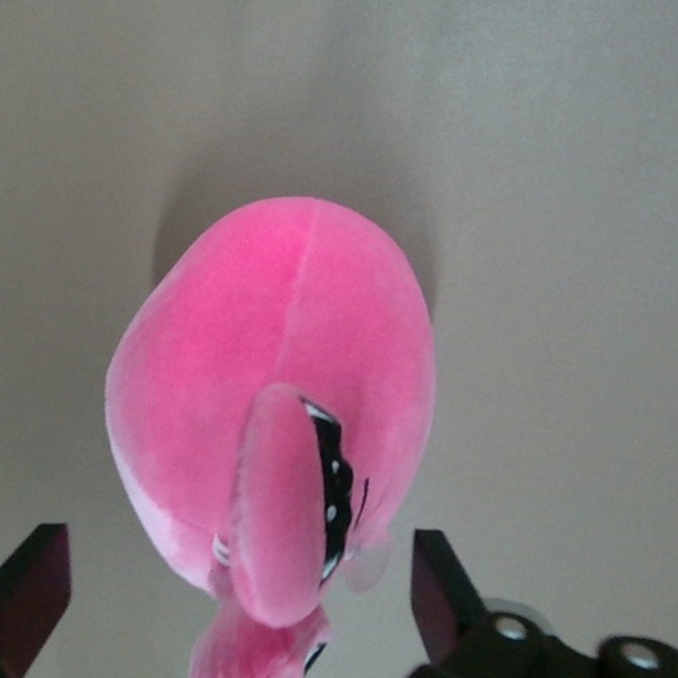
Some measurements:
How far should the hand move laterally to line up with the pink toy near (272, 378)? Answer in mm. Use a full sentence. To be in line with the pink toy near (272, 378), the fingertips should slide 8 millimeters right.
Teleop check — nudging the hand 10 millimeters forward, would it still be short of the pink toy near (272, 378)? yes
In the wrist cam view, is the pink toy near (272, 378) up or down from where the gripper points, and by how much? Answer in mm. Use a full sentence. The TCP, moving up or down in the tool frame to center on the pink toy near (272, 378), needs to go 50 millimeters up.
